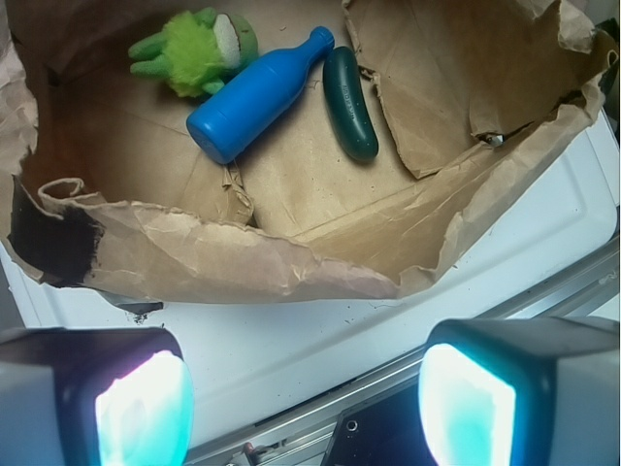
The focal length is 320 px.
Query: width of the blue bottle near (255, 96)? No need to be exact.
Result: Around 33mm.
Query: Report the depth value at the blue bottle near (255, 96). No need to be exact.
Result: Around 176mm.
